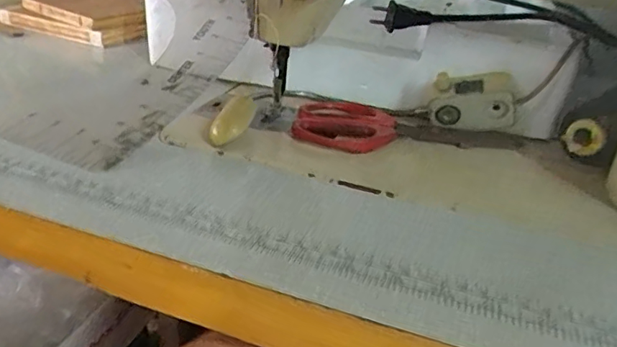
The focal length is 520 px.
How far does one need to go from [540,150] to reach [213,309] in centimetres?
30.3

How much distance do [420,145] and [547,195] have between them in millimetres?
100

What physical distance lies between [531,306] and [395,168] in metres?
0.151

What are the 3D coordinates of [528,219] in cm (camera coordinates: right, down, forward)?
(13.9, 2.9, 32.6)

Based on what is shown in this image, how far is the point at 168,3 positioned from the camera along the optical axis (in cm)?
49.0

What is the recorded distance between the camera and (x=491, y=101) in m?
0.404

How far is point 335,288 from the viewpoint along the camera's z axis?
0.255 m

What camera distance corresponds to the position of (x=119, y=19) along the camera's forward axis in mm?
618

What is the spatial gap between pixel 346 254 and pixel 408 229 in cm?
5.1

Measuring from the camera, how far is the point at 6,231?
0.973 feet

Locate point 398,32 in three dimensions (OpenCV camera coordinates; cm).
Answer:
(7.9, -12.3, 45.2)

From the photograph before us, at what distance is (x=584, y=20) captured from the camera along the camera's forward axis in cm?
51.8

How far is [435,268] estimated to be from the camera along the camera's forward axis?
0.271 metres

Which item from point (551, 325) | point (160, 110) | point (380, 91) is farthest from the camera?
point (380, 91)

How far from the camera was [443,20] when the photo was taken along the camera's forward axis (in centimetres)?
45.6

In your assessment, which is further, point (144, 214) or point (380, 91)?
point (380, 91)

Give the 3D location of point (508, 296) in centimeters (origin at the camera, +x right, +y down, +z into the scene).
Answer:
(9.9, 6.1, 25.5)

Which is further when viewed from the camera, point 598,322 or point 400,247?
point 400,247

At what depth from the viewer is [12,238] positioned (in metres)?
0.298

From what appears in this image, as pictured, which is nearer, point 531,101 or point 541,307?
point 541,307

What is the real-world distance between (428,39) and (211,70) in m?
0.190

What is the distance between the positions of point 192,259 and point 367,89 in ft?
0.860

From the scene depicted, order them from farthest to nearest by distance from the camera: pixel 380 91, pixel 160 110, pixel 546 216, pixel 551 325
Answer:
pixel 380 91 → pixel 160 110 → pixel 546 216 → pixel 551 325
